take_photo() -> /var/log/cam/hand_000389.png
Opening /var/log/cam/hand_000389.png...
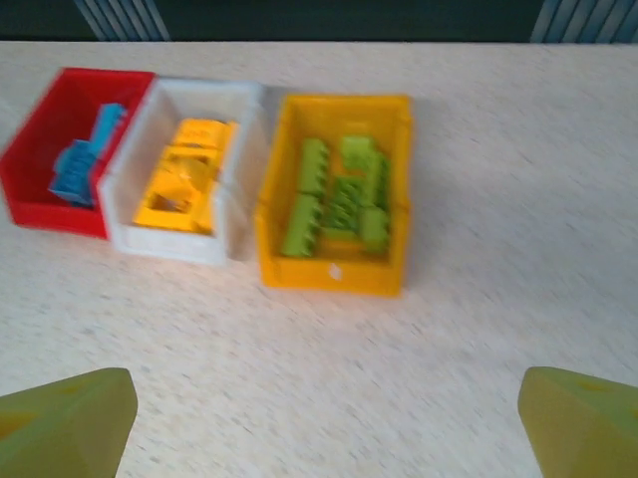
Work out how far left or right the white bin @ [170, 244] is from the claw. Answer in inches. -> left by 5.5
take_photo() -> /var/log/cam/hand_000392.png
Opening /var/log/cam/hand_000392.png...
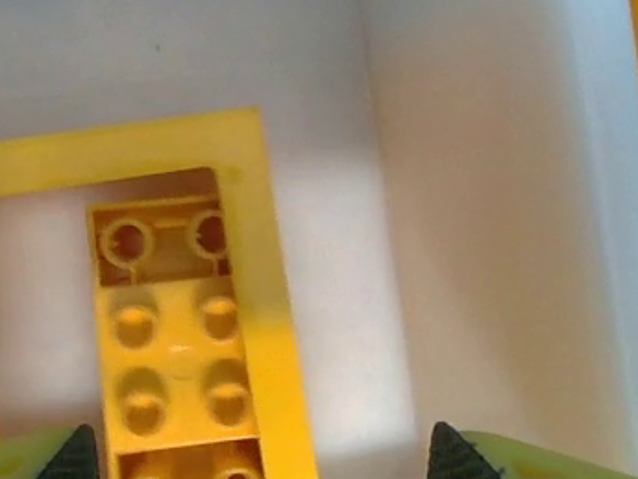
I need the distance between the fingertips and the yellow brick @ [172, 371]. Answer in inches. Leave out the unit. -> 1.6
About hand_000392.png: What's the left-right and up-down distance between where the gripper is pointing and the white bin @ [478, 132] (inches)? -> right by 1.4 and up by 1.1
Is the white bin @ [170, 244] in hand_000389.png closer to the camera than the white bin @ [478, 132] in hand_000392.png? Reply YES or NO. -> NO
